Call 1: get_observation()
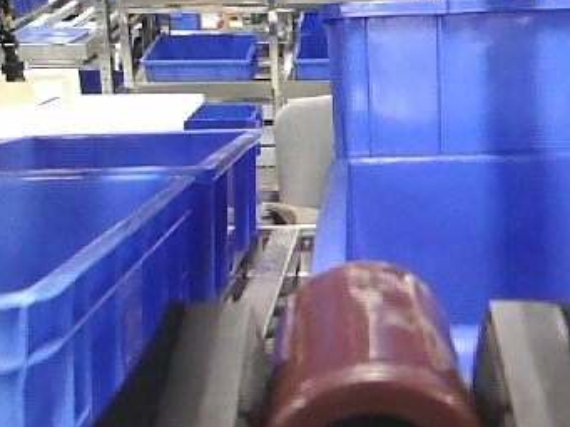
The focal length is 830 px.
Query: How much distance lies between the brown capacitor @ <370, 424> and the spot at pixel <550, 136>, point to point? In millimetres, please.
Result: 657
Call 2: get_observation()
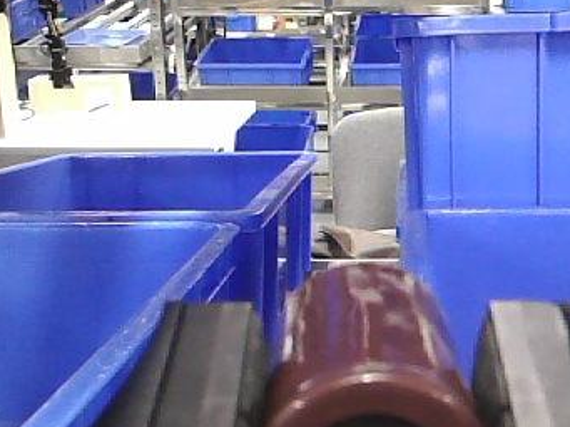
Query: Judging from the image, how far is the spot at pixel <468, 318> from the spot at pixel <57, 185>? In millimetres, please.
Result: 626
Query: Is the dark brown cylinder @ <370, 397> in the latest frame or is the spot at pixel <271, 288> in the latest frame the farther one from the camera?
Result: spot at pixel <271, 288> in the latest frame
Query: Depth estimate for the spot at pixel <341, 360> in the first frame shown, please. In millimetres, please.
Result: 101
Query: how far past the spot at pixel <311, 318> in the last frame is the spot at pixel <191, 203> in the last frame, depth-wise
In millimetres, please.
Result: 950
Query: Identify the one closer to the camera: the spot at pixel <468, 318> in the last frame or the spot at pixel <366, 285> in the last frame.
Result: spot at pixel <366, 285> in the last frame
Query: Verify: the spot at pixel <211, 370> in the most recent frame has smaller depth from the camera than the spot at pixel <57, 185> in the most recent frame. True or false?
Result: true
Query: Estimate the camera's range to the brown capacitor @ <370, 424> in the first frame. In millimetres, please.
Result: 99
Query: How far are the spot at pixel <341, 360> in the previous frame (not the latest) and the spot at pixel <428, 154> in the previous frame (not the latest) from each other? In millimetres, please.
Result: 646
